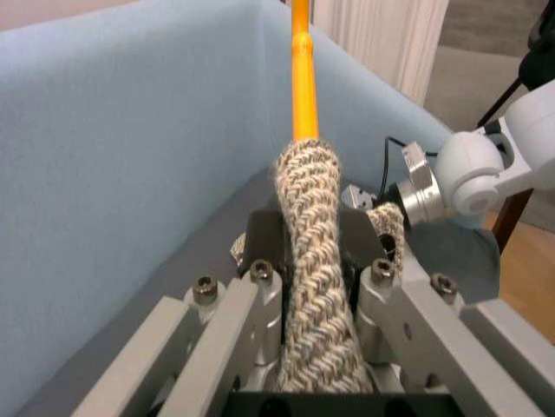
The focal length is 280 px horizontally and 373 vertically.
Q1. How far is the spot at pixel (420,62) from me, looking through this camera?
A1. 1.003 m

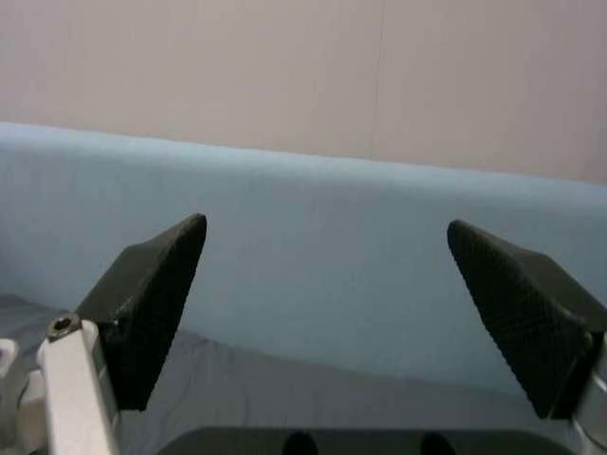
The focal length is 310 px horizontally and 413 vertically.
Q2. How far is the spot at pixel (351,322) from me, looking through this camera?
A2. 0.430 m

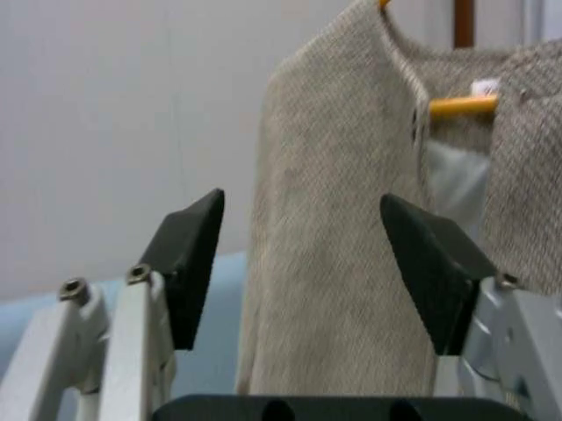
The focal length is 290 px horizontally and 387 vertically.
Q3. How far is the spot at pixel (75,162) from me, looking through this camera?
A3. 0.620 m

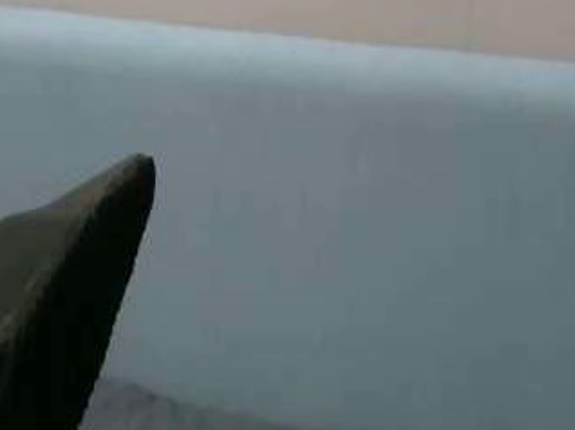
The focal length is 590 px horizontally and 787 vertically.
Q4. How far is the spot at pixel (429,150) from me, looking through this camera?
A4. 0.395 m

